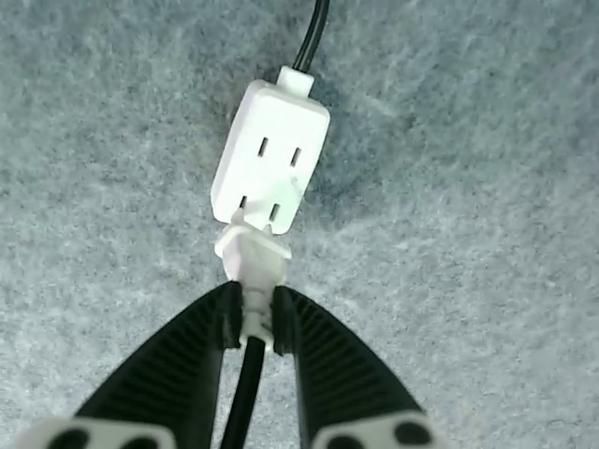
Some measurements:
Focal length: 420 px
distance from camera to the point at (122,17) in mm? 144 millimeters
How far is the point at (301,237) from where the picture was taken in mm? 201 millimeters
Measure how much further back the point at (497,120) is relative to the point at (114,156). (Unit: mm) 25 millimeters
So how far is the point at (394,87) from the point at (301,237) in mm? 77 millimeters
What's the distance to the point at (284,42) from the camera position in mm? 160 millimeters
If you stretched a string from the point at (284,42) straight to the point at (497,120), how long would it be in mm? 101 millimeters
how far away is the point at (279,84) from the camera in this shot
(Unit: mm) 152 millimeters
